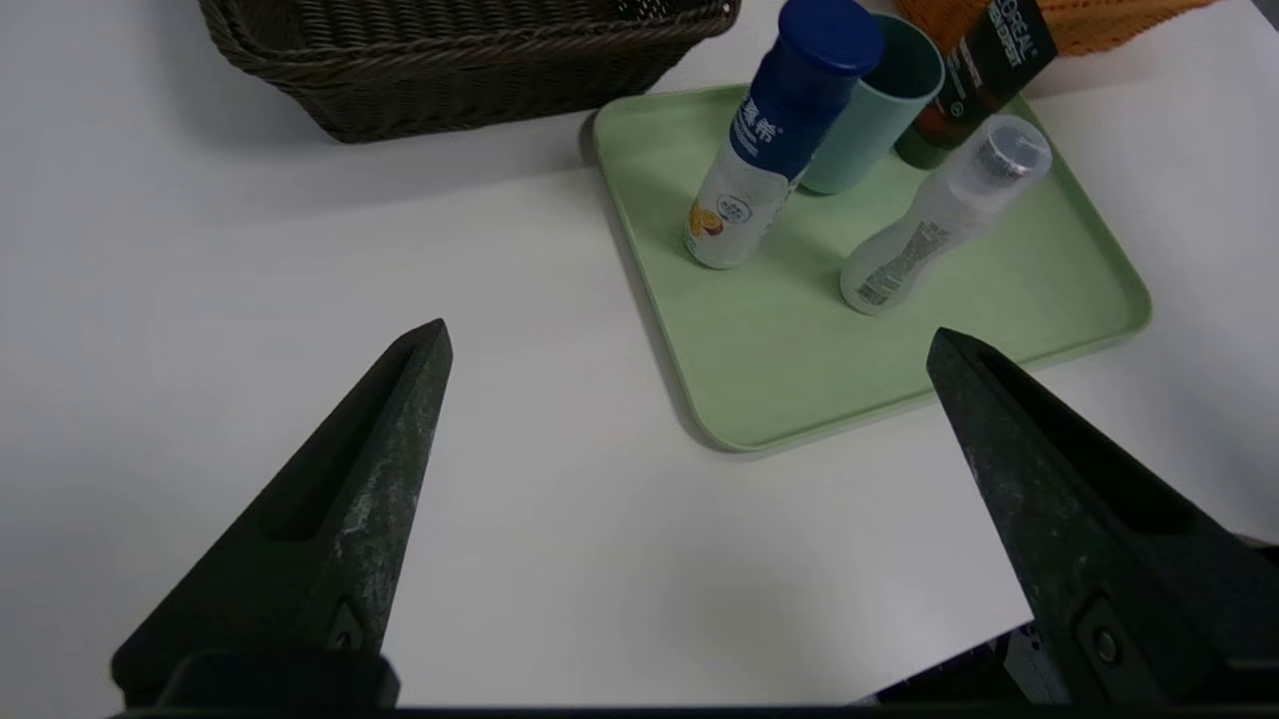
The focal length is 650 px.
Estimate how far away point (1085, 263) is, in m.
0.497
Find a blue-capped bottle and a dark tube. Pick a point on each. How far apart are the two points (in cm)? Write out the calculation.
Blue-capped bottle: pixel (768, 150), depth ≈ 32.7 cm
Dark tube: pixel (984, 69), depth ≈ 43.1 cm
Offset across the image ≈ 19.0 cm
Depth offset = 43.1 - 32.7 = 10.4 cm
Straight-line distance = √(offset across the image² + depth offset²) = √(19.0² + 10.4²) = 21.7 cm
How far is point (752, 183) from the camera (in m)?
0.349
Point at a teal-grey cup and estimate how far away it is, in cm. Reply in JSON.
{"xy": [878, 111], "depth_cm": 38.8}
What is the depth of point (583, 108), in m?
0.464
